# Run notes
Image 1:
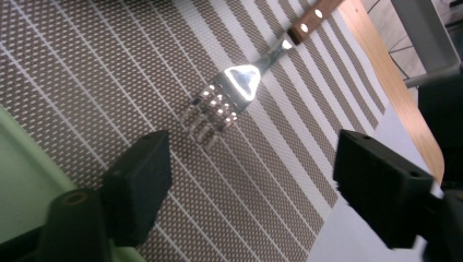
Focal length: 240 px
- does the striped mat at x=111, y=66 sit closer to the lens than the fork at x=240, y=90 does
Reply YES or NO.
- YES
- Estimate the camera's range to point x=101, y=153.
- approx. 9.1 centimetres
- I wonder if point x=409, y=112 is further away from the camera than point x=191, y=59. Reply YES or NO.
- YES
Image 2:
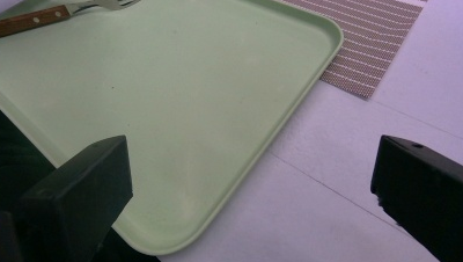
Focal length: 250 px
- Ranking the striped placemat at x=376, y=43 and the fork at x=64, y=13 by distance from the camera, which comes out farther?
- the fork
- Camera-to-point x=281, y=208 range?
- approx. 17.7 centimetres
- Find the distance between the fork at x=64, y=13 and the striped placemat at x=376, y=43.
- approx. 36.6 centimetres
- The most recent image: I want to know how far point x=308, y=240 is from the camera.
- approx. 16.4 centimetres
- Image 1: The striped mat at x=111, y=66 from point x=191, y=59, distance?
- approx. 3.8 centimetres
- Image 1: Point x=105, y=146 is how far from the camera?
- approx. 9.2 centimetres
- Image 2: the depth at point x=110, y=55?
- approx. 27.1 centimetres
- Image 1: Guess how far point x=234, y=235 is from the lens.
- approx. 11.8 centimetres
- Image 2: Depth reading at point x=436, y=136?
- approx. 19.9 centimetres
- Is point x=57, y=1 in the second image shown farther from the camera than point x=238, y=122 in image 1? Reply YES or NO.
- YES
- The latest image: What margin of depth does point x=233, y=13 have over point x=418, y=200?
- approx. 21.2 centimetres
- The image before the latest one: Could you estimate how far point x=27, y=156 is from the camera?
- approx. 7.6 centimetres
